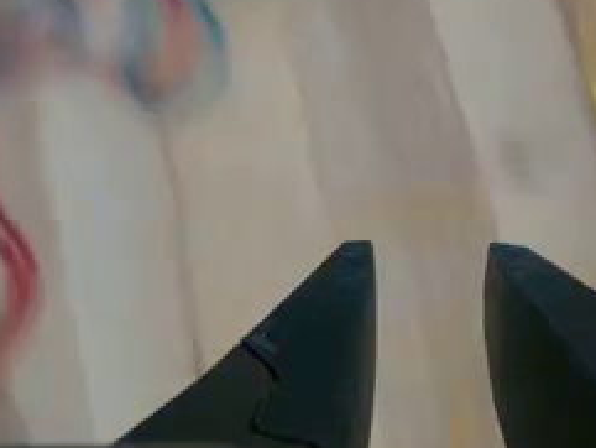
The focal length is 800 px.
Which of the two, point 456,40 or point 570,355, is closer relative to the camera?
point 570,355

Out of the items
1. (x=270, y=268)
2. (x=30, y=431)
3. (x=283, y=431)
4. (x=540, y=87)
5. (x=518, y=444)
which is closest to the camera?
(x=283, y=431)

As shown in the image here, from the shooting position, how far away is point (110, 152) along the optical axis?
25.4 centimetres

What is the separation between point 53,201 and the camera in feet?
0.861

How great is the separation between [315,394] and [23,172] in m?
0.222

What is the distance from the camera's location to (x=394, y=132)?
0.699ft

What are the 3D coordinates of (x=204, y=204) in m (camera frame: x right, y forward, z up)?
(-0.027, 0.238, 0.006)

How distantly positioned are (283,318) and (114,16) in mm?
198

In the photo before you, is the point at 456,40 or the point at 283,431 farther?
the point at 456,40

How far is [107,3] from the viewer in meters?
0.258

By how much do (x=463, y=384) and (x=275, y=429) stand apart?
0.147 m

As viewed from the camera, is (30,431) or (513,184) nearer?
(513,184)

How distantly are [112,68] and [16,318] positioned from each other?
85 millimetres

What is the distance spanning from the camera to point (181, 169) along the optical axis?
0.242 metres

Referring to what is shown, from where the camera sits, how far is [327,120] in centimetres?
22.2

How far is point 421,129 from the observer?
0.210 m

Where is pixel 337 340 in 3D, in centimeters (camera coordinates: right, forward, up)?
(0.4, 7.8, -1.1)

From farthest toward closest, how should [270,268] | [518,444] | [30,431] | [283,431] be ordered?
[30,431], [270,268], [518,444], [283,431]

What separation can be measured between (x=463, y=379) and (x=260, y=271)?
0.208 feet

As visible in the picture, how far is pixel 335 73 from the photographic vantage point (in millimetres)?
222

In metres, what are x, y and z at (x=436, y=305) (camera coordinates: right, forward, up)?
(0.035, 0.206, -0.020)

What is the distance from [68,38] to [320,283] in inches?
7.86

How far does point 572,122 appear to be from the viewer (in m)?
0.192
